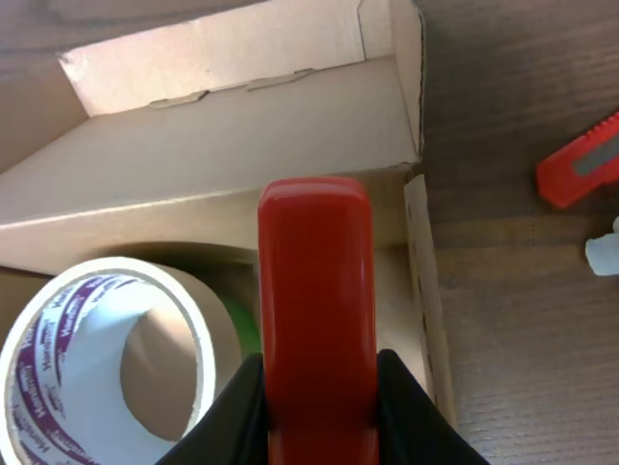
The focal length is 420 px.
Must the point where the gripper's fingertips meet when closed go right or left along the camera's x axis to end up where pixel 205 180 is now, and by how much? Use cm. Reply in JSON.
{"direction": "left", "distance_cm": 4.0}

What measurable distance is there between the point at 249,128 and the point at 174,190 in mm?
52

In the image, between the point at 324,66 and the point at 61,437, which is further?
the point at 324,66

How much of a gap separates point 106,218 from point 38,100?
0.134 m

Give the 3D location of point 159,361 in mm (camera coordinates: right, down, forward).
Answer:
(-82, 70, 233)

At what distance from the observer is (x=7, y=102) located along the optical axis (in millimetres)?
216

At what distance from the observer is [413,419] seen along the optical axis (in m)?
0.061

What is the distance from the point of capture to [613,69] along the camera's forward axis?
0.678 feet

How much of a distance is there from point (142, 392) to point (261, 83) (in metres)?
0.182

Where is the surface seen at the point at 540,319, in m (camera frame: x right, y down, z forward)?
(0.109, 0.041, 0.190)

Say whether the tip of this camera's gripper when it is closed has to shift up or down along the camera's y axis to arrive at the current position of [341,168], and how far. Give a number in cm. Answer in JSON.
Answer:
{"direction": "up", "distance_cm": 5.4}

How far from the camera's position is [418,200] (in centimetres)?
11.7

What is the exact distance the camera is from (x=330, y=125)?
0.518 feet

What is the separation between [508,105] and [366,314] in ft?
0.623

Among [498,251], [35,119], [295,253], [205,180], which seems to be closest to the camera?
[295,253]

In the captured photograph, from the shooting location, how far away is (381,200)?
135 mm

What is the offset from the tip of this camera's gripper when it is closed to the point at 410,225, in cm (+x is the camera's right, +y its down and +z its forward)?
(2.5, -3.7, 2.5)

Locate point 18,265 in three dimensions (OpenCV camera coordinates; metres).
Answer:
(-0.130, 0.015, 0.194)

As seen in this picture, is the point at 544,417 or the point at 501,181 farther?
the point at 501,181

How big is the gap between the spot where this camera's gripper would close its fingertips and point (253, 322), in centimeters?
12.9

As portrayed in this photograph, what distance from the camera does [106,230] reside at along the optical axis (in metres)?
0.160

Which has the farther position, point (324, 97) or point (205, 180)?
point (324, 97)

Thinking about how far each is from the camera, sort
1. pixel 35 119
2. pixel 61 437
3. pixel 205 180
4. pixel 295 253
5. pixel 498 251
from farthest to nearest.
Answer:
pixel 35 119
pixel 498 251
pixel 61 437
pixel 205 180
pixel 295 253

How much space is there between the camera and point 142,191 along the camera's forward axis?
14.9 cm

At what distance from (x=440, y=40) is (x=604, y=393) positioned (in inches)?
7.79

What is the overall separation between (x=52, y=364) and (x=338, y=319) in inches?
6.25

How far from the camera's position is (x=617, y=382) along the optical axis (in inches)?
6.94
